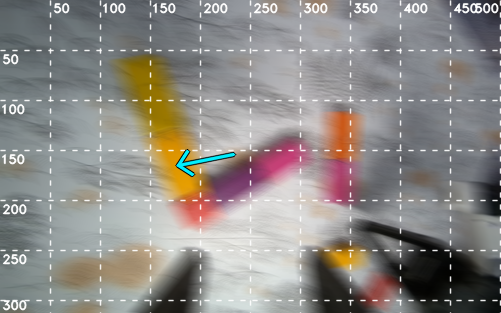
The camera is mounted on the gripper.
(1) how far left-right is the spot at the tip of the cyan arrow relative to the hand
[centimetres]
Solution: Just about 6.9 centimetres to the left.
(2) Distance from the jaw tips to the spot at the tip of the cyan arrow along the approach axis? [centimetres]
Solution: 7.9 centimetres forward.
